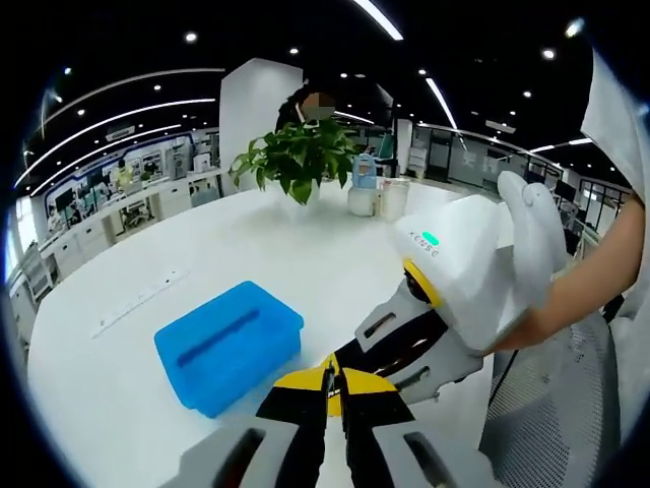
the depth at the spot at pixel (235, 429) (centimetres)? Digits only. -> 4.5
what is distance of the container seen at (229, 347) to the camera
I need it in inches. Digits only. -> 9.7
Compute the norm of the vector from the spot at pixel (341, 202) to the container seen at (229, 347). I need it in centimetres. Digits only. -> 70.4
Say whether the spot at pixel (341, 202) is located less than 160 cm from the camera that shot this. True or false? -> true
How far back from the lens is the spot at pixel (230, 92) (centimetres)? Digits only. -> 207.5
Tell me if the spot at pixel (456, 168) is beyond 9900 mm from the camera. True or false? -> false
